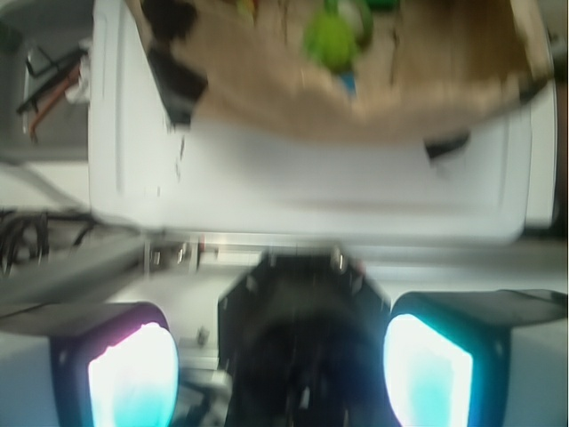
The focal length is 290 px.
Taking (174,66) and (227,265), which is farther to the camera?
(227,265)

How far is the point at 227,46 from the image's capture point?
137mm

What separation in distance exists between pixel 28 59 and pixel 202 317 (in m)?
0.379

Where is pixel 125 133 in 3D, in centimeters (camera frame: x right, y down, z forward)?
(-13.8, -8.0, 27.4)

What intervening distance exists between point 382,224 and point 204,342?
21.2cm

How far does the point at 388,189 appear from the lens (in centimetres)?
27.0

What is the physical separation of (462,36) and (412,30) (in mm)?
48

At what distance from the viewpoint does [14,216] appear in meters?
0.290

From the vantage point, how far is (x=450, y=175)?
0.268 m

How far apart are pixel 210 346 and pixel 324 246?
156 millimetres

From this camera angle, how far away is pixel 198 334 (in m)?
0.299

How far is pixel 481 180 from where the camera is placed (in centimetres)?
26.7

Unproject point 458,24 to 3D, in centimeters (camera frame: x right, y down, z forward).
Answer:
(17.6, -18.1, 25.4)

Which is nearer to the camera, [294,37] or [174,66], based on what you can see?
[174,66]

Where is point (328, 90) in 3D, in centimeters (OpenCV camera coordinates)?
(2.6, -5.7, 13.1)

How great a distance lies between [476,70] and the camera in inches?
9.78

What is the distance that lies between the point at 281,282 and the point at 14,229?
0.936ft

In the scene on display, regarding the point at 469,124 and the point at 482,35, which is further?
the point at 482,35

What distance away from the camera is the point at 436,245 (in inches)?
10.58

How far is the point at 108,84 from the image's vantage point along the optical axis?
0.877 feet

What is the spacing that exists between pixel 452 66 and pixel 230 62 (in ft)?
0.767
